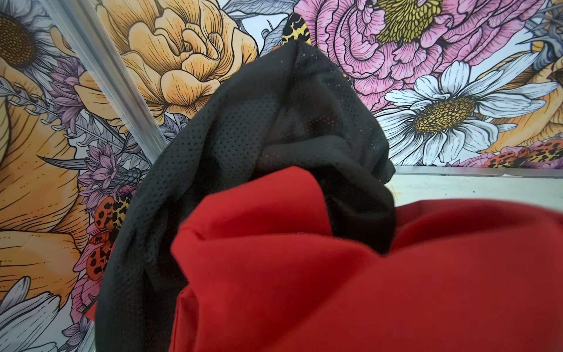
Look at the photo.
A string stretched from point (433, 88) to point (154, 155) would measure 62.2 centimeters.
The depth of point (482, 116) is 40.7 centimeters.
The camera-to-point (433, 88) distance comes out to 37.3 centimeters.
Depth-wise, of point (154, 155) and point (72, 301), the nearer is point (72, 301).
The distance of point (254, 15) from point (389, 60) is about 23.9 centimeters.
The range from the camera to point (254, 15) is 31.3 centimeters.
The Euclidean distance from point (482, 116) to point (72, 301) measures 81.5 centimeters.
